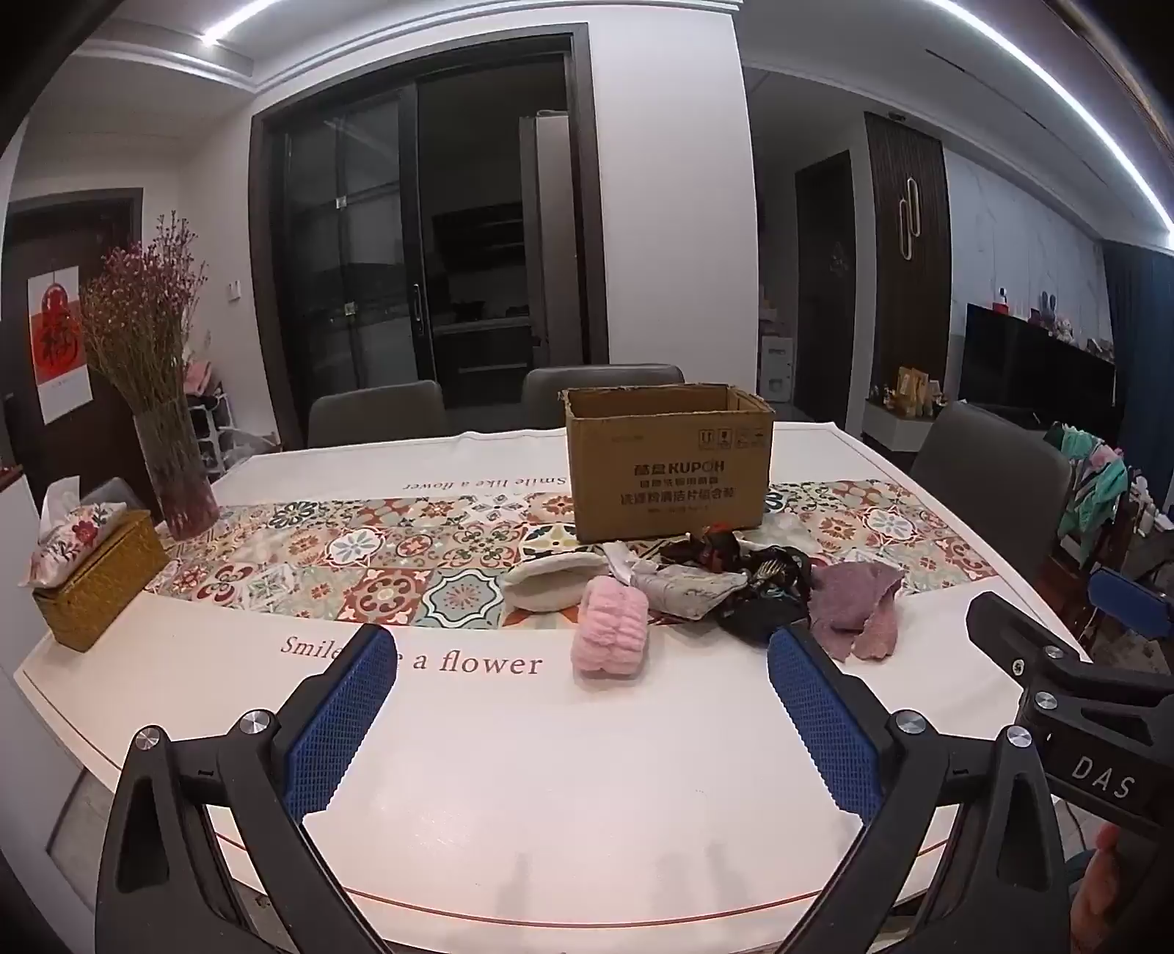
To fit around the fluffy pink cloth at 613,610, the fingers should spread 6 centimetres.
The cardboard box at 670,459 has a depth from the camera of 48 centimetres.
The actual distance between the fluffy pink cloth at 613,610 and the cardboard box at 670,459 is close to 20 centimetres.
